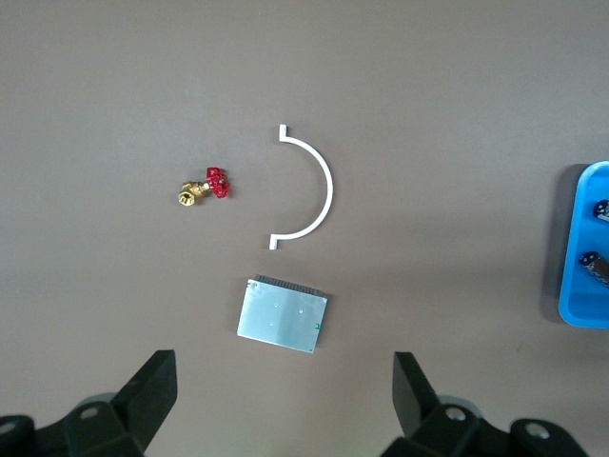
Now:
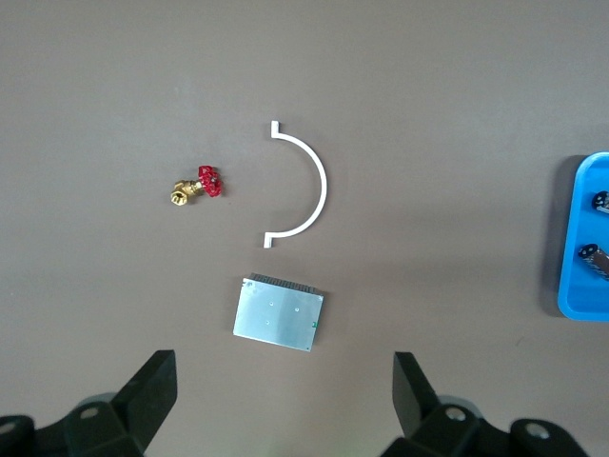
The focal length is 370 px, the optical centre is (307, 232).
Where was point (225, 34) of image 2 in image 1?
[235, 39]
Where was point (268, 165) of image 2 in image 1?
[275, 168]
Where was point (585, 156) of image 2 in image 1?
[587, 165]
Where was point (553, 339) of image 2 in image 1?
[553, 345]
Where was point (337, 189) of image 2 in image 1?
[343, 193]
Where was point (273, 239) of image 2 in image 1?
[278, 241]
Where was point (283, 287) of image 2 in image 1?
[287, 288]
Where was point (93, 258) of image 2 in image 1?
[99, 257]
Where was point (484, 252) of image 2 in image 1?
[487, 258]
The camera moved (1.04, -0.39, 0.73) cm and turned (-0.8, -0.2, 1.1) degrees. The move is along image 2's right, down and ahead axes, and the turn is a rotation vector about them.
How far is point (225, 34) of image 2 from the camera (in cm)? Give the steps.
Match in image 1: (235, 39)
Lens distortion: small
With the camera's turn undone = (235, 39) rotated by (0.8, 0.2, -1.1) degrees = (232, 34)
Parallax in x = 232 - 225 = 7 px, too small to triangulate
Estimated depth ≈ 56.0 cm
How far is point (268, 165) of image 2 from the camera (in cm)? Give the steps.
Match in image 1: (275, 168)
Lens distortion: small
With the camera's turn undone = (275, 168) rotated by (0.8, 0.2, -1.1) degrees = (275, 163)
Parallax in x = 275 - 268 = 7 px, too small to triangulate
Estimated depth ≈ 59.1 cm
